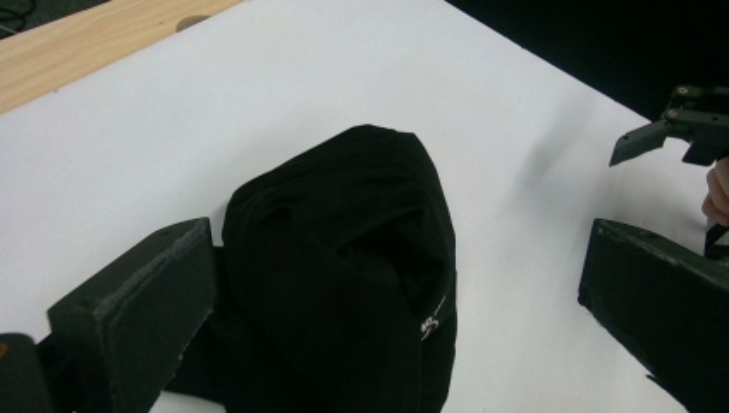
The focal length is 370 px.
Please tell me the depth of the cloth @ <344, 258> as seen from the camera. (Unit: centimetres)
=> Approx. 18.2 centimetres.
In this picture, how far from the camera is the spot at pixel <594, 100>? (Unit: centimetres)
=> Approx. 42.7 centimetres.
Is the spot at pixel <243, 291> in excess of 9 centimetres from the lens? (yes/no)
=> Yes.
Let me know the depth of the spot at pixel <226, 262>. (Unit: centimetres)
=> Approx. 20.8 centimetres.
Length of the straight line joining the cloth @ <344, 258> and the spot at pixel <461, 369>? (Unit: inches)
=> Approx. 4.8 inches.
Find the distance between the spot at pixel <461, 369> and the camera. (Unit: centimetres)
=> Approx. 24.1 centimetres.
